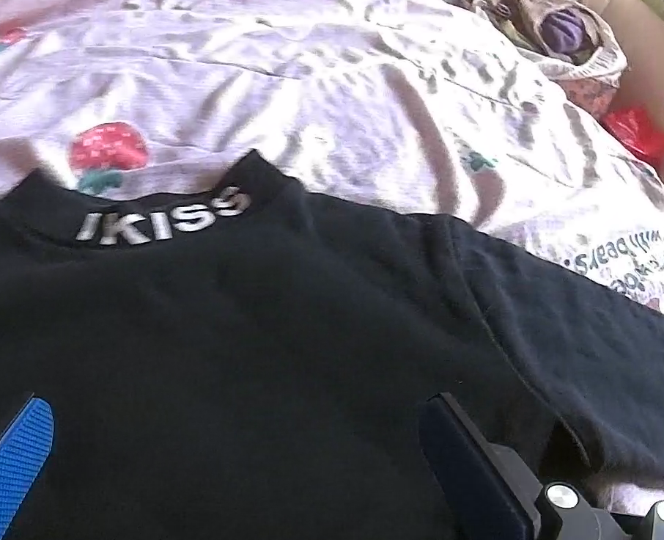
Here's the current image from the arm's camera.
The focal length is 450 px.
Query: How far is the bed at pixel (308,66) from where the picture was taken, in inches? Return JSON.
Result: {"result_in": 15.2}
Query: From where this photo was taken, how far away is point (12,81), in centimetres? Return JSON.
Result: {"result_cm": 29.4}
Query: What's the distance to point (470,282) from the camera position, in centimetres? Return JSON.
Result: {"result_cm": 25.0}
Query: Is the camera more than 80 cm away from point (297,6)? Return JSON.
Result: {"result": false}
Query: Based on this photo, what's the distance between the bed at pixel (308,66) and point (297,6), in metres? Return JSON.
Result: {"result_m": 0.148}
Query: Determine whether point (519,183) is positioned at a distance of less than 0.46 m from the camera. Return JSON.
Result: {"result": true}
